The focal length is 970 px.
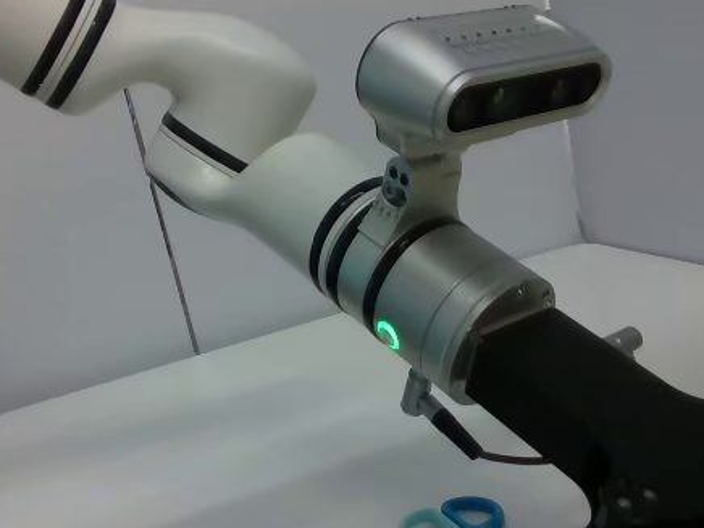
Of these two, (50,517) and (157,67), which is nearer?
(157,67)

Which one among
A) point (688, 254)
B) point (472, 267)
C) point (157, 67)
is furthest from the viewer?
point (688, 254)

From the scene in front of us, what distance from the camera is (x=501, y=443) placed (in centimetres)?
57.0

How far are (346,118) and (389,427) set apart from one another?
1.218ft

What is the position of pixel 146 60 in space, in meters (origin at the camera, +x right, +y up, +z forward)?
(-0.094, 0.093, 0.452)

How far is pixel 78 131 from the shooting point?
840 millimetres

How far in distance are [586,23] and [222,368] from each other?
45.0 cm

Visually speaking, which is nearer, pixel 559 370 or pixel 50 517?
pixel 559 370

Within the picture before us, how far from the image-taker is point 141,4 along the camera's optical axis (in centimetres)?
84.1

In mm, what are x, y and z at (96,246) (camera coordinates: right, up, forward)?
(-226, 16, 861)

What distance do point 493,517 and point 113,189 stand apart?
512 mm

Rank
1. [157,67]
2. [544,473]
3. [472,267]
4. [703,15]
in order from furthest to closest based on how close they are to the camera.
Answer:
[703,15]
[544,473]
[157,67]
[472,267]

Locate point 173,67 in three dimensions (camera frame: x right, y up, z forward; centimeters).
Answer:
(-8.3, 9.1, 45.7)

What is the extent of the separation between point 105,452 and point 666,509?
48.4cm

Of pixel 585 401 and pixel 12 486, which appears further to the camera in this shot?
pixel 12 486

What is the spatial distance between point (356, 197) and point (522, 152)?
1.923ft

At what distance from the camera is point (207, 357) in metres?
0.877

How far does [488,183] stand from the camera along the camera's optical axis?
967 millimetres

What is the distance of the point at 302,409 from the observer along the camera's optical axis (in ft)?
2.278

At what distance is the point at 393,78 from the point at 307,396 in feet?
1.348

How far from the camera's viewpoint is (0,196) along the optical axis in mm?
829

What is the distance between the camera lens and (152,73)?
459 mm

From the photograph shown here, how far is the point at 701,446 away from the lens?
1.001 ft
